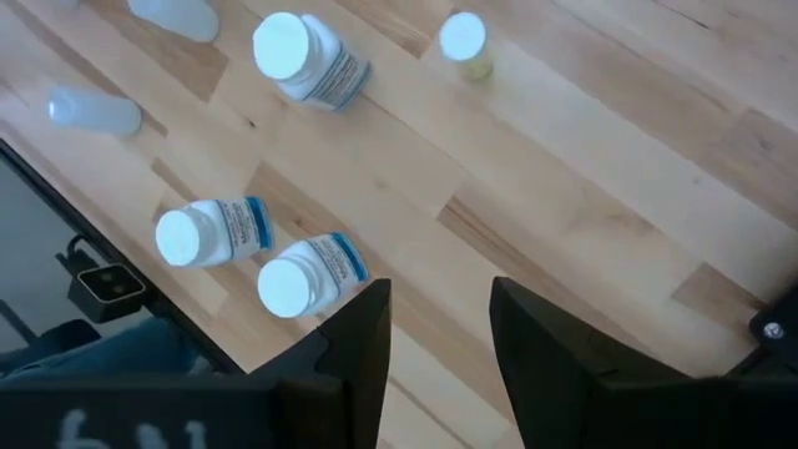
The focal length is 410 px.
If you cut out the small medicine bottle at (306, 60) and the white cap at (464, 33) and pasted them in a row reversing their left-to-right order, which would be leftmost, the white cap at (464, 33) or the small medicine bottle at (306, 60)?
=> the white cap
Sweeping the white cap at (464, 33) away from the small medicine bottle at (306, 60) means moving it which way in the image, right or left?
=> right
